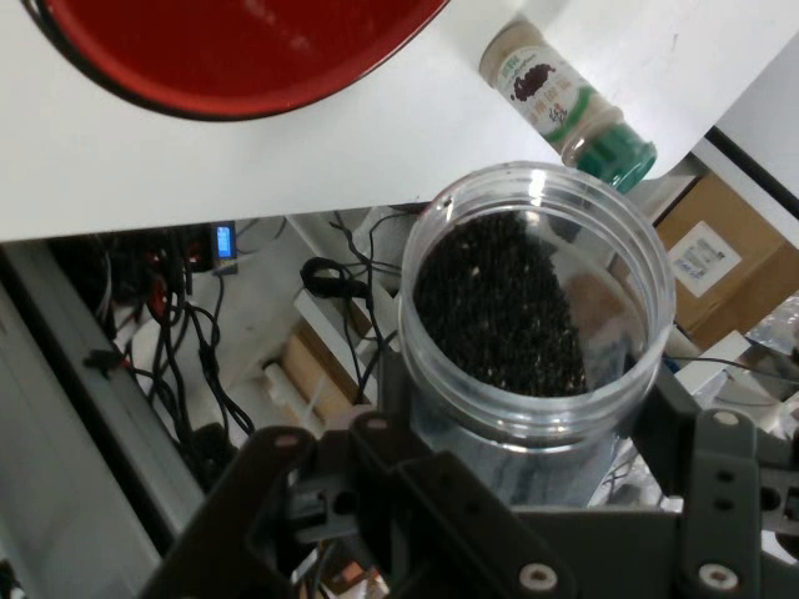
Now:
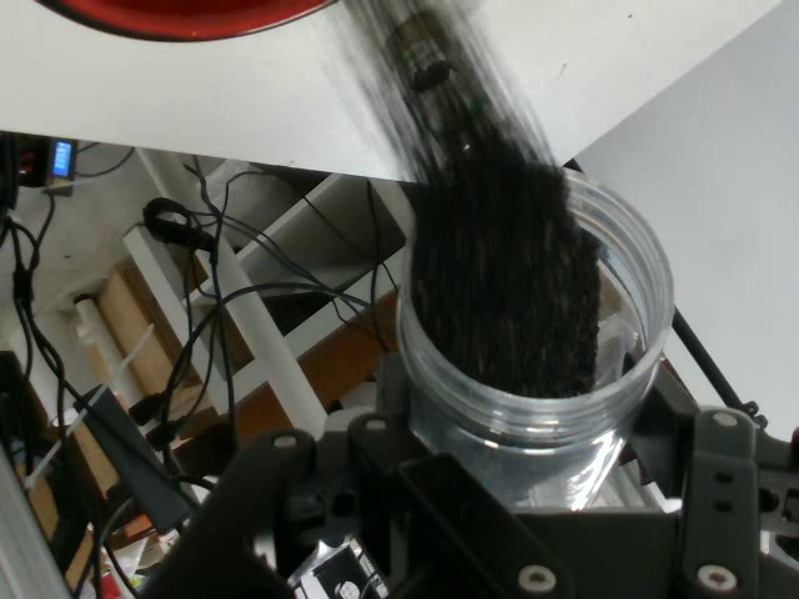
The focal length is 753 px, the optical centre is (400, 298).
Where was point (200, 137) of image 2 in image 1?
[327, 194]
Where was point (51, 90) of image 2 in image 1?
[190, 182]
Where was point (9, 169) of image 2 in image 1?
[179, 260]
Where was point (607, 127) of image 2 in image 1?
[743, 86]
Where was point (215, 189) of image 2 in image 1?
[364, 239]
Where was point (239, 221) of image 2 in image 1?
[388, 264]
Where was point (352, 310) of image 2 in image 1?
hidden
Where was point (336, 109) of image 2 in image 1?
[447, 137]
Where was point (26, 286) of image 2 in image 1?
[211, 359]
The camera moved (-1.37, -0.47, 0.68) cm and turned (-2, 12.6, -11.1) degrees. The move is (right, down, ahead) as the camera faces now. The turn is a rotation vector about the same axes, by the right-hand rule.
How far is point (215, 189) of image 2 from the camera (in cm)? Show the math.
Same point in image 1: (364, 239)
Lens distortion: small
Corrected for the turn = (364, 239) rotated by (2, -12.6, 11.1) degrees = (209, 188)
Parallax in x = 209 - 215 = -6 px, too small to triangulate
Depth by eye ≈ 152.3 cm
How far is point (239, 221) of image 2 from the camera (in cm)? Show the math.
Same point in image 1: (388, 264)
Lens distortion: small
Corrected for the turn = (388, 264) rotated by (2, -12.6, 11.1) degrees = (230, 218)
Parallax in x = 230 - 239 = -9 px, too small to triangulate
Depth by eye ≈ 158.8 cm
